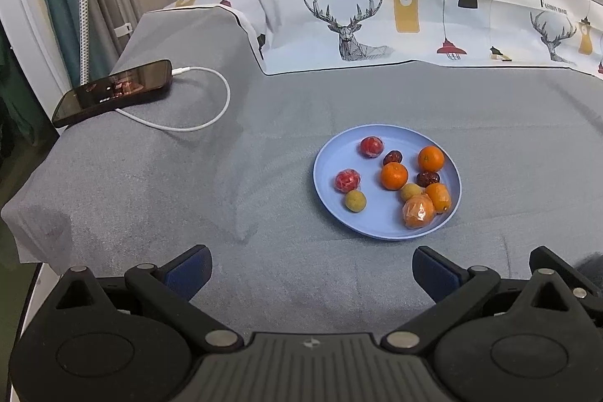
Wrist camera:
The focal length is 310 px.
Prompt: Would the phone survive a crop that discards the right half of the image?
Response: yes

Prompt: If this photo were rotated 90 degrees counterclockwise, would the phone end up nearer the top or bottom?
Response: bottom

